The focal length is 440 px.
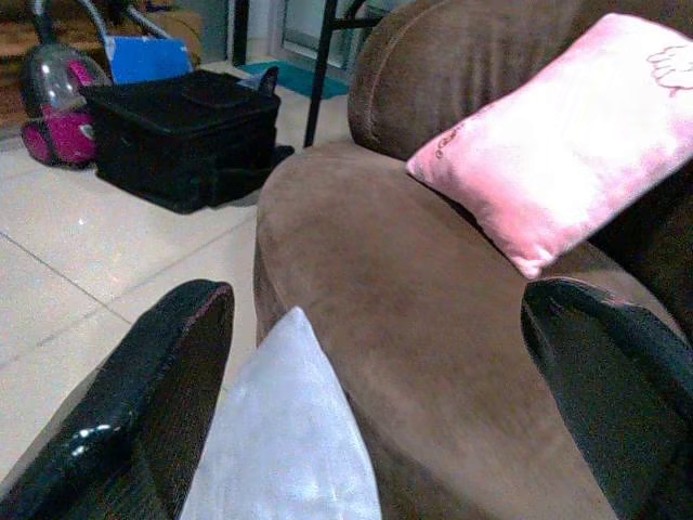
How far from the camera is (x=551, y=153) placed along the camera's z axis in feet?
1.864

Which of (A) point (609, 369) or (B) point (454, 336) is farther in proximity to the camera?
(B) point (454, 336)

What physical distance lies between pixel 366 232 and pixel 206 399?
1.605 feet

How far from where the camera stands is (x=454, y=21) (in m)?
0.757

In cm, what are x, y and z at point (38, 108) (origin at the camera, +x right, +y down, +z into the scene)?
(-82.7, -39.6, 118.4)

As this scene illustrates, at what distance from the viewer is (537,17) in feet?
2.491

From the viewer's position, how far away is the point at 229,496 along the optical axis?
371 mm

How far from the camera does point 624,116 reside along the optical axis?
55.9 centimetres

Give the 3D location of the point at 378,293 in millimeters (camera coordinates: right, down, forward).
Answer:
(37, 42, 498)

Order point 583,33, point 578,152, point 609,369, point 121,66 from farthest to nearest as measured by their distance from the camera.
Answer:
point 121,66 > point 583,33 > point 578,152 > point 609,369

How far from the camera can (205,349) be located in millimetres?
83

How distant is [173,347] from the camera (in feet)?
0.223

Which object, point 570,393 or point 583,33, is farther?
point 583,33

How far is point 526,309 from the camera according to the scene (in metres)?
0.102

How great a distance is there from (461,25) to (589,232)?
0.429 meters

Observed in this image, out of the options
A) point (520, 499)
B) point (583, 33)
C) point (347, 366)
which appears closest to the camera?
point (520, 499)

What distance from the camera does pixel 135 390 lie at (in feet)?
0.196

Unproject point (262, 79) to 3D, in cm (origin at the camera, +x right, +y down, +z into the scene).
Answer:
(-26.6, -56.3, 140.3)

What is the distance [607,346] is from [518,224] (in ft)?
1.715

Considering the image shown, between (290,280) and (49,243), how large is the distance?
0.805 meters

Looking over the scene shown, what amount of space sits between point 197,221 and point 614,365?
1223mm

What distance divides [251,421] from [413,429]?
149mm
